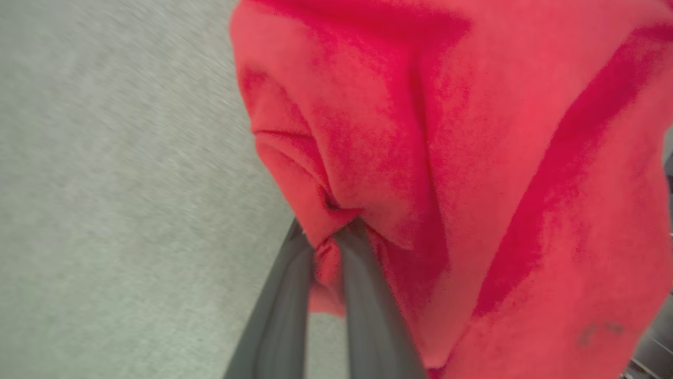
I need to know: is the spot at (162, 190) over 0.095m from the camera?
Yes.
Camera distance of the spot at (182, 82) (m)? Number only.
0.134
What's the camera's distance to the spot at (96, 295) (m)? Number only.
0.145
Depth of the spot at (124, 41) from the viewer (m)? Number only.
0.133
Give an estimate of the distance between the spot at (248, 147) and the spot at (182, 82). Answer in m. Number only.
0.049
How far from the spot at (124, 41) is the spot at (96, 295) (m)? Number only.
0.144
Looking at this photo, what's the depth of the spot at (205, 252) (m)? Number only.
0.143
